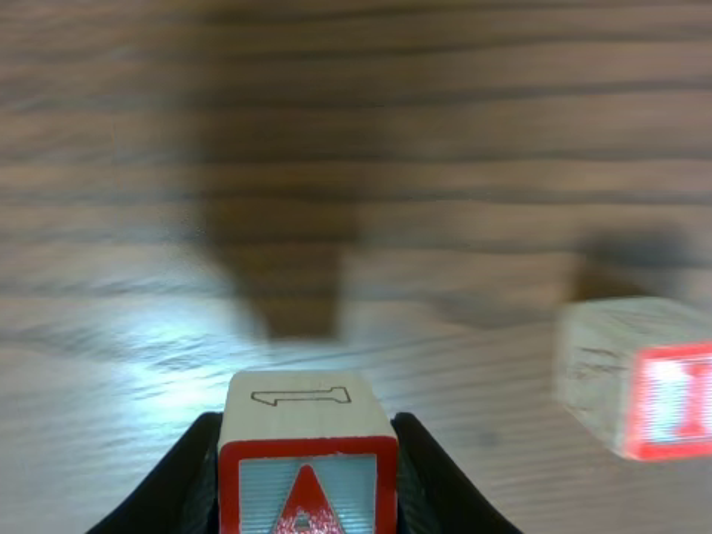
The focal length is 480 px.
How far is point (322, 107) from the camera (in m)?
0.118
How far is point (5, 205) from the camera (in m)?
0.119
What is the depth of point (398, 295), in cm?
13.3
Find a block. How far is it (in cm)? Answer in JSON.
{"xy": [662, 371], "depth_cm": 10.9}
